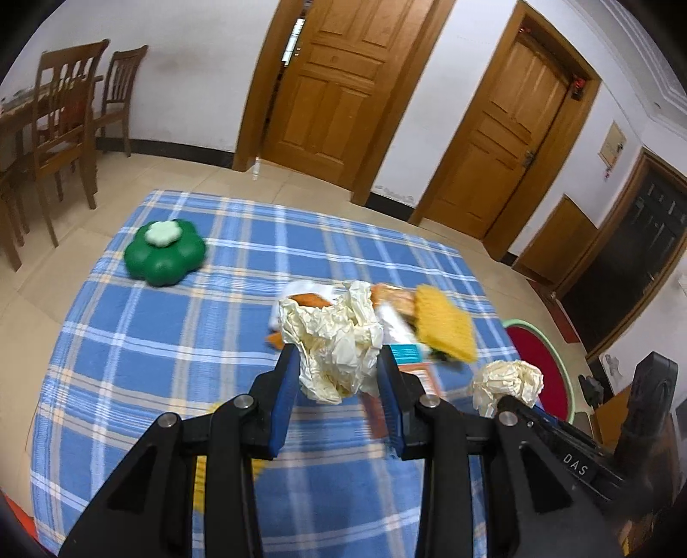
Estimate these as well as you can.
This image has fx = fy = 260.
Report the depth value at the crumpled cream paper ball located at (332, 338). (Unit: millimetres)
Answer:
110 mm, roughly.
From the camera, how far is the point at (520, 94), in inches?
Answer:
I'd say 50.2 in.
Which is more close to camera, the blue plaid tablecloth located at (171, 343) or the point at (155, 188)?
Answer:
The blue plaid tablecloth located at (171, 343) is closer to the camera.
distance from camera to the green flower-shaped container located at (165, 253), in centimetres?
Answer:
Approximately 21.7 cm.
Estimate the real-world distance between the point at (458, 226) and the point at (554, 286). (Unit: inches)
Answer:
I'd say 53.1 in.
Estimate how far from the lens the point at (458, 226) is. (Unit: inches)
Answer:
It's about 84.9 in away.
